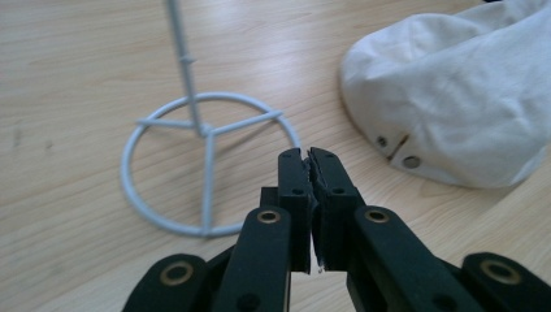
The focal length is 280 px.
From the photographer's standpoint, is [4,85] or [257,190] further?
[4,85]

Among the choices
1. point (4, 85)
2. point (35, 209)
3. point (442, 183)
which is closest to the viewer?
point (35, 209)

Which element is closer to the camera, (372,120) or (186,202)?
(186,202)

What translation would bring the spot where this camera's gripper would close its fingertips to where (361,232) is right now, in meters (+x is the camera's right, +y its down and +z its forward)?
(0.011, 0.011, -0.047)

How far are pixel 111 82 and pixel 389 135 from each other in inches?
10.07

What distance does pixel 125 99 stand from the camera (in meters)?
0.253

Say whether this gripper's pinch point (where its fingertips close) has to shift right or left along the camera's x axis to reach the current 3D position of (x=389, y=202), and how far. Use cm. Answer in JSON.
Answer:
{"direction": "right", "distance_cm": 7.6}

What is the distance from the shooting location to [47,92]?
250 millimetres

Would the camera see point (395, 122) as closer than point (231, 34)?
Yes

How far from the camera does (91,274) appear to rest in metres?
0.164

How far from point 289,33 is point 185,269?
34.0 cm

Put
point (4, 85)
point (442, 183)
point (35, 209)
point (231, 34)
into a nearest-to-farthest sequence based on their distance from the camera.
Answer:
point (35, 209) → point (442, 183) → point (4, 85) → point (231, 34)

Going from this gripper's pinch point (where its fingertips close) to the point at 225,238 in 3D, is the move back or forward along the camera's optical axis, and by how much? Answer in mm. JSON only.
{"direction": "forward", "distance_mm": 70}

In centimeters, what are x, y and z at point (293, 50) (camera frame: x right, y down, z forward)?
(2.0, -12.3, 32.5)

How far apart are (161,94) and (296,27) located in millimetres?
195

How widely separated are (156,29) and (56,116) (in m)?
0.155

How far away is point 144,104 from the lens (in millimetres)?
251

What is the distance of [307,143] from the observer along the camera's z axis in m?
0.240

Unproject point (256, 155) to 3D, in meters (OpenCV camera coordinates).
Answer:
(-0.015, -0.001, 0.227)

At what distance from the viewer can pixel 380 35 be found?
304 mm

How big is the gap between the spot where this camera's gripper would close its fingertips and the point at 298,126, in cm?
14.2

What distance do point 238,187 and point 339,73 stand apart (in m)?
0.178

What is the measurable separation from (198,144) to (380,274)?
0.194 m

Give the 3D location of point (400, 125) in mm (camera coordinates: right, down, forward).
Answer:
(94, -23, 210)

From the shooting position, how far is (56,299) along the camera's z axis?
6.10 inches

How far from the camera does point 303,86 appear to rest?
0.939 ft

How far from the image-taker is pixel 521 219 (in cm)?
21.2
